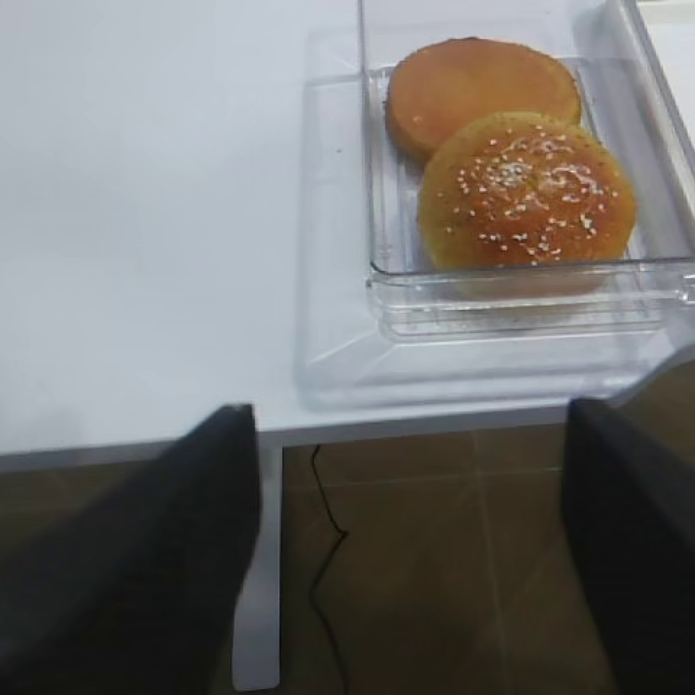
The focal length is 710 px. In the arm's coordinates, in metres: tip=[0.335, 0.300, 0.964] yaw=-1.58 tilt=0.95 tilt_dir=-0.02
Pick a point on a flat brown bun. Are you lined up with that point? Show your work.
Flat brown bun: at (482, 91)
Going straight down, the gripper lands at: (397, 626)
Error right in the picture ≈ 0.044 m
Error up in the picture ≈ 0.240 m
Picture right, in the arm's axes = (cos(yaw), sin(yaw)) = (cos(-1.58), sin(-1.58)) = (-0.009, -1.000)
Picture up, in the arm's axes = (-sin(yaw), cos(yaw)) = (1.000, -0.009)
Move = error right * picture right + error up * picture up = 0.044 * (-0.009, -1.000) + 0.240 * (1.000, -0.009) = (0.240, -0.046) m
Goal = tip + move = (0.335, 0.300) + (0.240, -0.046) = (0.575, 0.254) m
Length of the move = sqrt(0.240^2 + (-0.046)^2) = 0.244 m
Lined up (within 0.02 m)? 0.244 >= 0.02, so no
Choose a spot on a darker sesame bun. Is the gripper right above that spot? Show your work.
Darker sesame bun: at (527, 193)
Going straight down, the gripper lands at: (397, 626)
Error right in the picture ≈ 0.051 m
Error up in the picture ≈ 0.145 m
Picture right, in the arm's axes = (cos(yaw), sin(yaw)) = (cos(-1.58), sin(-1.58)) = (-0.009, -1.000)
Picture up, in the arm's axes = (-sin(yaw), cos(yaw)) = (1.000, -0.009)
Move = error right * picture right + error up * picture up = 0.051 * (-0.009, -1.000) + 0.145 * (1.000, -0.009) = (0.145, -0.052) m
Goal = tip + move = (0.335, 0.300) + (0.145, -0.052) = (0.480, 0.248) m
Length of the move = sqrt(0.145^2 + (-0.052)^2) = 0.154 m
Lined up (within 0.02 m)? 0.154 >= 0.02, so no
